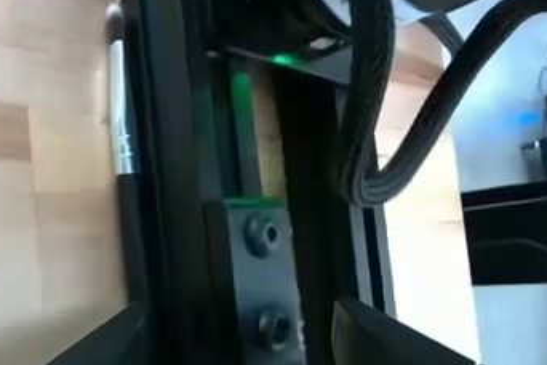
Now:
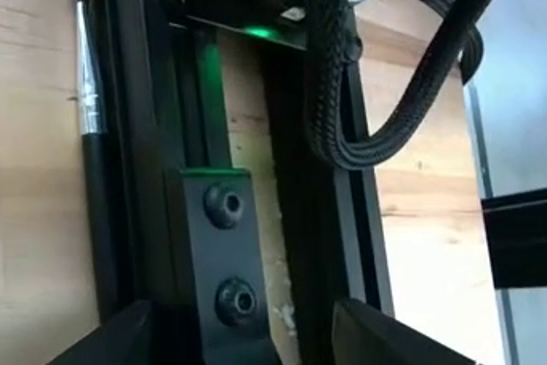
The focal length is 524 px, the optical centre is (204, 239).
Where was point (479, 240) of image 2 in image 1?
[460, 243]
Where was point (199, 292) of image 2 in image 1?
[240, 317]
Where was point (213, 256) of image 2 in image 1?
[252, 284]
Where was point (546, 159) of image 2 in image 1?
[497, 155]
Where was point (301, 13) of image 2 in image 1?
[327, 43]
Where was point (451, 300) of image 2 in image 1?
[437, 306]
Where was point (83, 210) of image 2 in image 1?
[116, 232]
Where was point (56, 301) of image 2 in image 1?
[92, 323]
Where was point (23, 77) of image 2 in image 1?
[58, 100]
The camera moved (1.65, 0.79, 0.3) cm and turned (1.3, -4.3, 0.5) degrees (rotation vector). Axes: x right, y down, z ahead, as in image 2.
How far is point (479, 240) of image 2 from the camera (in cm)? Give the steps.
Same point in image 1: (460, 243)
Lens distortion: small
Without the rotation = (460, 243) rotated by (-1.3, 4.3, -0.5) degrees = (511, 253)
Shift in x = 511 - 479 = 32 px
Pixels from centre = 511 - 204 = 307 px
Depth = (focal length · move right - pixels from centre · move ahead) / shift = (524 · 1.65 - 307 · 0.3) / 32 = (864.6 - 92.1) / 32 = 772.5 / 32 = 24.1 cm
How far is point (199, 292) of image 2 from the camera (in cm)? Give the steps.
Same point in image 1: (240, 317)
Lens distortion: small
Without the rotation = (240, 317) rotated by (-1.3, 4.3, -0.5) degrees = (281, 329)
Shift in x = 281 - 199 = 82 px
Pixels from centre = 281 - 204 = 77 px
Depth = (focal length · move right - pixels from centre · move ahead) / shift = (524 · 1.65 - 77 · 0.3) / 82 = (864.6 - 23.1) / 82 = 841.5 / 82 = 10.3 cm
